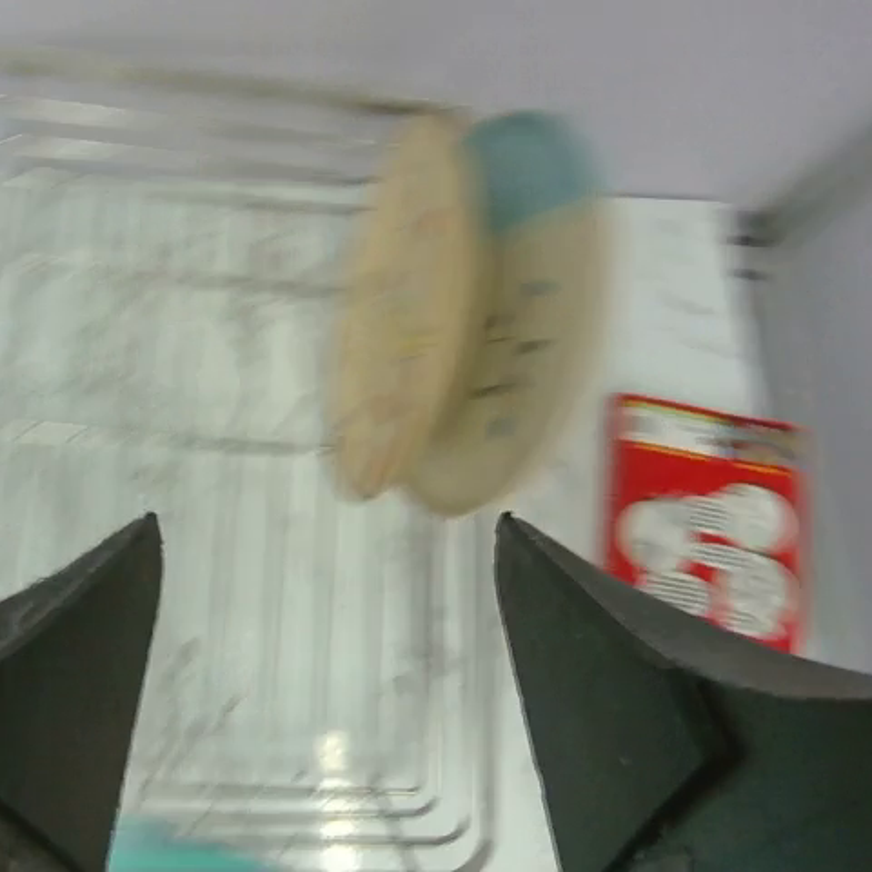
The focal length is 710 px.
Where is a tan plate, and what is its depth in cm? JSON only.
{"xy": [411, 304], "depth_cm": 35.1}
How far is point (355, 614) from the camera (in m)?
0.44
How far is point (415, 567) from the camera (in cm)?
45.0
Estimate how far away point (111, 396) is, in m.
0.45
